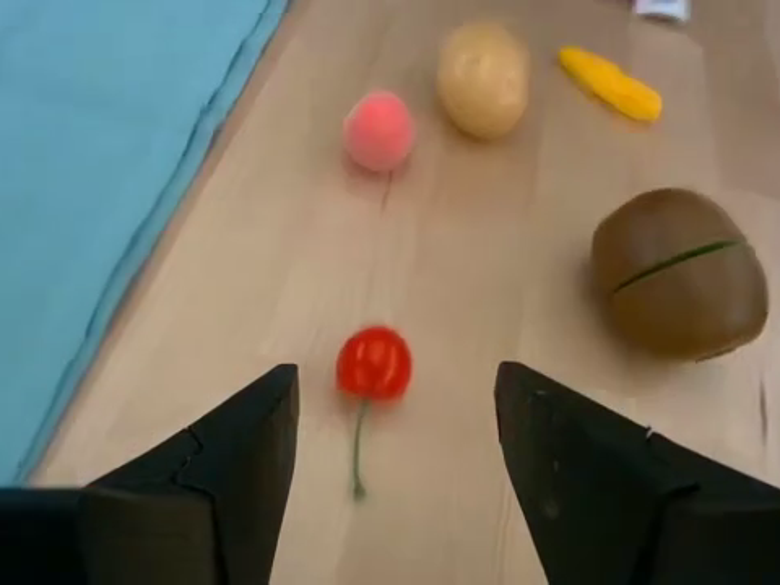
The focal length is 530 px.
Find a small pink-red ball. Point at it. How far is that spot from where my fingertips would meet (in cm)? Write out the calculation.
Where the fingertips would meet: pixel (386, 390), depth ≈ 11.0 cm
Small pink-red ball: pixel (377, 124), depth ≈ 21.6 cm
Ahead = object depth − fingertip depth = 21.6 − 11.0 = 10.6 cm
Right of the fingertips ≈ 0.6 cm
Down from the fingertips ≈ -9.0 cm
Distance = √(ahead² + right² + down²) = √(10.6² + 0.6² + (-9.0)²) = 13.9 cm
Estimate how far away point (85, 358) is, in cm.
17.2
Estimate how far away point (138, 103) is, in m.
0.233
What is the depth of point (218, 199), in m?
0.216
